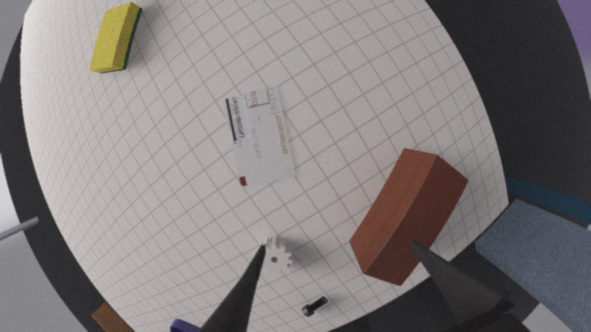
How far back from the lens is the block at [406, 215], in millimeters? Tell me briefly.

Measured from the camera, the block at [406, 215] is 146 millimeters away.

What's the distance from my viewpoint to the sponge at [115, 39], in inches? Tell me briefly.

The camera is separated from the sponge at [115, 39] by 6.1 inches.

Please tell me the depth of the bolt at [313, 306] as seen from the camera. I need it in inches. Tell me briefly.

The bolt at [313, 306] sits 8.5 inches from the camera.

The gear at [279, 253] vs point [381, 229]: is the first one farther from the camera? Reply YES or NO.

YES

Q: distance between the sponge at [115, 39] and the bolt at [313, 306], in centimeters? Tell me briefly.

Going straight from the sponge at [115, 39] to the bolt at [313, 306] covers 39.1 centimeters.

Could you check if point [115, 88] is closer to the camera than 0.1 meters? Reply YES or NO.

NO

